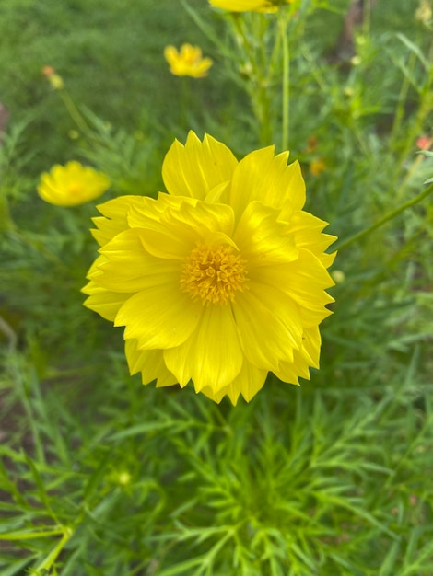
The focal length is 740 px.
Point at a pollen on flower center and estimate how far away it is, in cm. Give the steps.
Pixel: (213, 274)
Edges: (181, 274), (245, 273)
Size in the image = √((245 - 181)² + (274 - 273)²) = 64 px
Real size ≈ 1.4 cm
Distance = focal length × real size / size in the image = 740 × 1.4 / 64 = 16.2 cm
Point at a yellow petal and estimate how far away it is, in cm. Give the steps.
Pixel: (208, 351)
Edges: (185, 385), (231, 312)
Size in the image = √((231 - 185)² + (385 - 312)²) = 86 px
Real size ≈ 1.9 cm
Distance = focal length × real size / size in the image = 740 × 1.9 / 86 = 16.3 cm
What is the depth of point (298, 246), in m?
0.153
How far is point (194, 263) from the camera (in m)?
0.165
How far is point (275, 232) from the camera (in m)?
0.150
